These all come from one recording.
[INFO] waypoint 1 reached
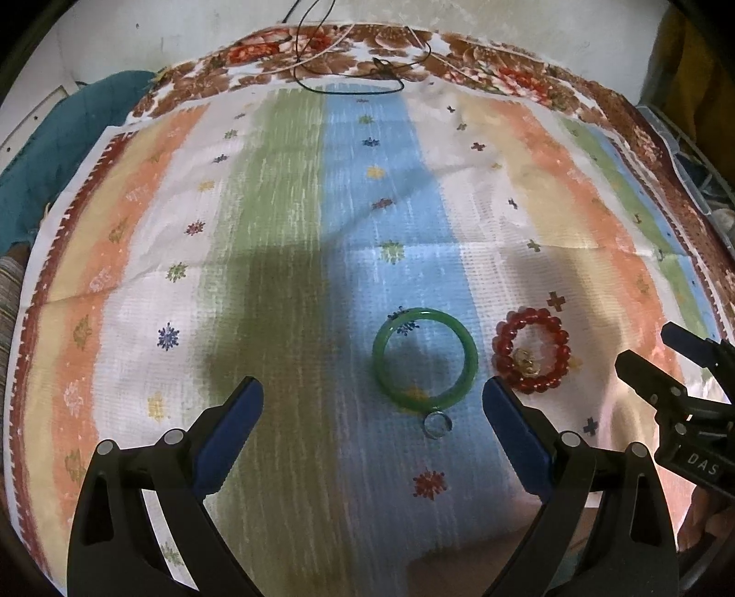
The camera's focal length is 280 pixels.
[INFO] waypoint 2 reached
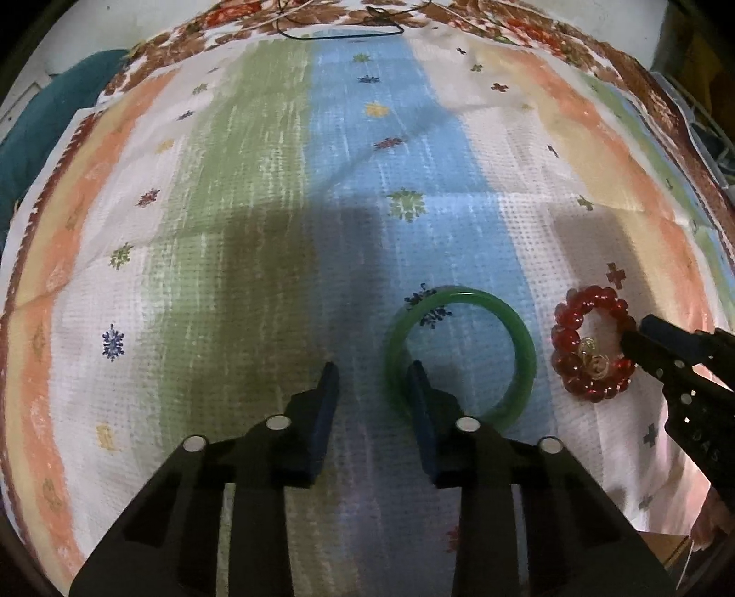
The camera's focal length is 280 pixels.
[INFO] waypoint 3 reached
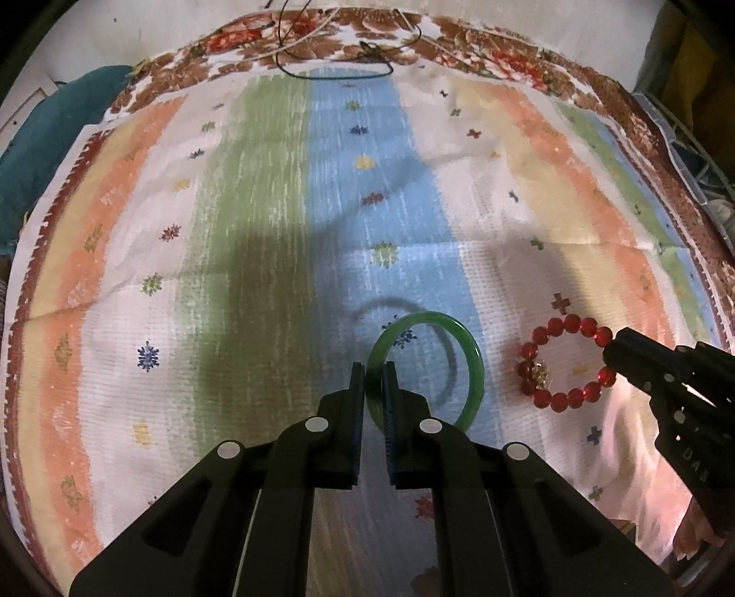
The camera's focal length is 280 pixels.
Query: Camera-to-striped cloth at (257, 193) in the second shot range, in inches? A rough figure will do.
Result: About 6 inches.
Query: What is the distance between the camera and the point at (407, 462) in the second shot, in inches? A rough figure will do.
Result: It's roughly 4 inches from the lens.
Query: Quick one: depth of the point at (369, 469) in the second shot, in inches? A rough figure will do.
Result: Estimated at 4 inches.
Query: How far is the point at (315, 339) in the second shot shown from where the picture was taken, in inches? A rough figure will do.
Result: Estimated at 5 inches.
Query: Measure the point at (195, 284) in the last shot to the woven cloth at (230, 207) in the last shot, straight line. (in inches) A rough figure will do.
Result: My estimate is 3 inches.
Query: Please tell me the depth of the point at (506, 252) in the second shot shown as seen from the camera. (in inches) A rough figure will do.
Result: Looks like 6 inches.
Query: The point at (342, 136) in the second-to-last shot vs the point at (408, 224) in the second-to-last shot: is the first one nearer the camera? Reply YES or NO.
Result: NO.
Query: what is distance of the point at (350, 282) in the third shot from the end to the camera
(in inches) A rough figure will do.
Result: 8 inches or so.
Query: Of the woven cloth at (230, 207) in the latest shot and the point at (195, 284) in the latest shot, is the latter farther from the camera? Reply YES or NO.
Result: NO.
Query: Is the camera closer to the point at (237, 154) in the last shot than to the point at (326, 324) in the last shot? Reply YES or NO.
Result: NO.
